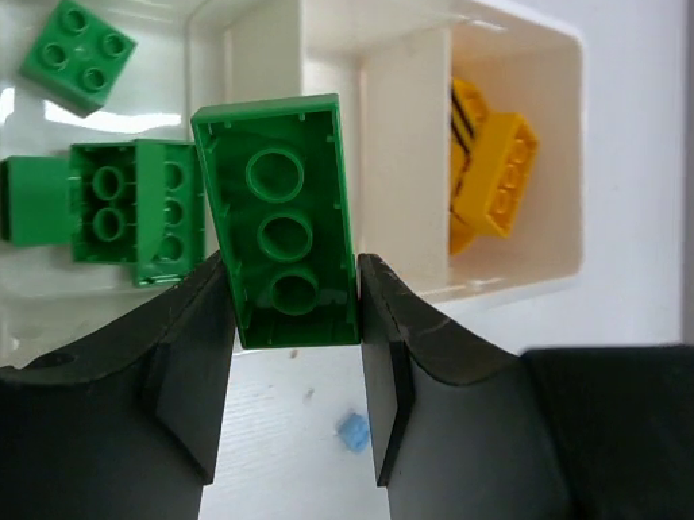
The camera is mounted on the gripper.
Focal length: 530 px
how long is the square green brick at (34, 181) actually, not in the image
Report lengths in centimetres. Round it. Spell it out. three centimetres
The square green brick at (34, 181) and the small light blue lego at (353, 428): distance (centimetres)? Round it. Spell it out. twenty-two centimetres
